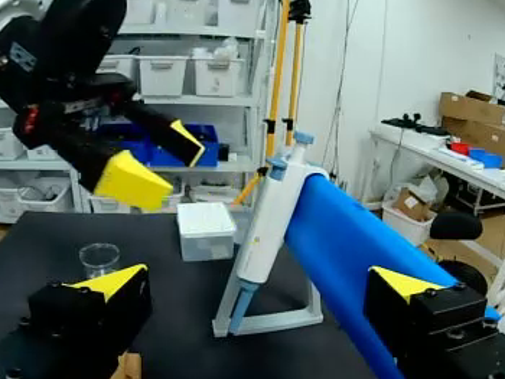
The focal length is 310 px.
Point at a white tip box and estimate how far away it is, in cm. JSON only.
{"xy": [204, 222], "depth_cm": 57.7}
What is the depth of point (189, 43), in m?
2.001
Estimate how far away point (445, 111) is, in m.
2.717
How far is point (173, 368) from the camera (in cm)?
31.5
